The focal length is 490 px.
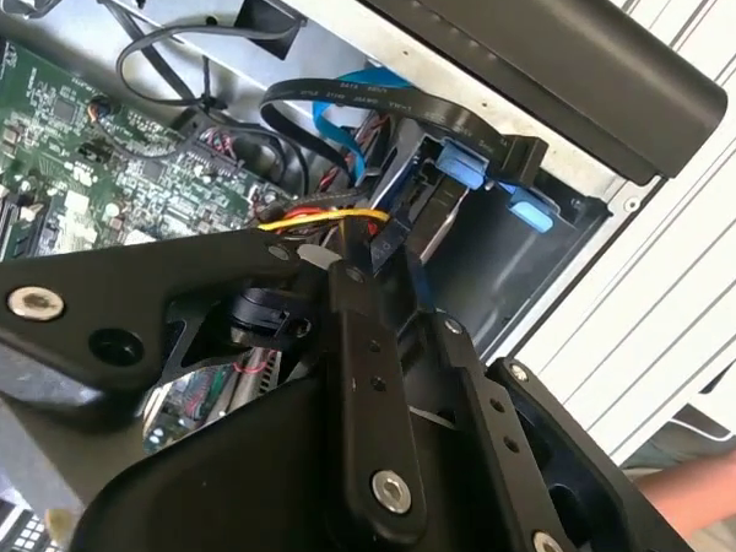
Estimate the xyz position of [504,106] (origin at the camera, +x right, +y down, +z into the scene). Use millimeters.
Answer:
(42, -52, 149)

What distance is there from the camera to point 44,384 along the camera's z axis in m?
0.061

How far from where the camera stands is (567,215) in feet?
0.591

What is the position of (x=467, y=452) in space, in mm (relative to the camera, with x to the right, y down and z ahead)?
(17, 30, 84)

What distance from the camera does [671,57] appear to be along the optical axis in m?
0.152

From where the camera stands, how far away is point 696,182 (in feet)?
1.128

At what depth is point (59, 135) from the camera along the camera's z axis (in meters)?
0.291

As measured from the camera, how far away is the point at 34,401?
62 mm

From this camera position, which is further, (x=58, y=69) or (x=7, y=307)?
(x=58, y=69)

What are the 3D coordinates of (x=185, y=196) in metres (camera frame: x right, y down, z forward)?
(-0.118, -0.051, 0.310)

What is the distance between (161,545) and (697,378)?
1.584 ft

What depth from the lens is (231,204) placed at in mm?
313

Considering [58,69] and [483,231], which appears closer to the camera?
[483,231]

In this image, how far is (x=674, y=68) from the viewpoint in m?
0.152

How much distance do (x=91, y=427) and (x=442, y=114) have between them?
10.7cm

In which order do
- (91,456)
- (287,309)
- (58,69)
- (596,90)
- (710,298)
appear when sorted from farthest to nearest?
(710,298), (58,69), (596,90), (287,309), (91,456)

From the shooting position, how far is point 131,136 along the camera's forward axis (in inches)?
11.52

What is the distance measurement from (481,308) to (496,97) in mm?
103

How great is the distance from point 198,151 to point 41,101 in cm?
9.6

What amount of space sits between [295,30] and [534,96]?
0.105 meters

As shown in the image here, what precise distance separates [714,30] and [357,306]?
13.02 inches

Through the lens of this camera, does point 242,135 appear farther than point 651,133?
Yes

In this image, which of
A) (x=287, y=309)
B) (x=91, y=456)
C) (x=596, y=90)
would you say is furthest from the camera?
(x=596, y=90)
